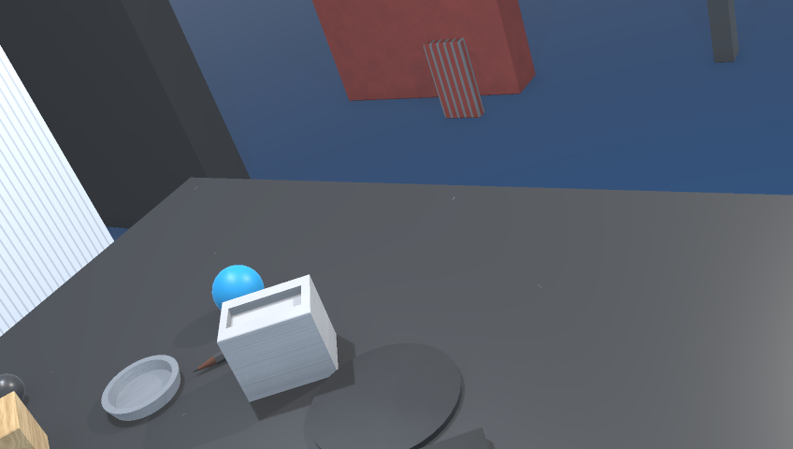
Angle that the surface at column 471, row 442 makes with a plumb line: 90°
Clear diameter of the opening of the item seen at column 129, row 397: 0.05 metres
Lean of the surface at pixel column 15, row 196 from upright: 0°
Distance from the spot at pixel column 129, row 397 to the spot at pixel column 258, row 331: 0.14 metres
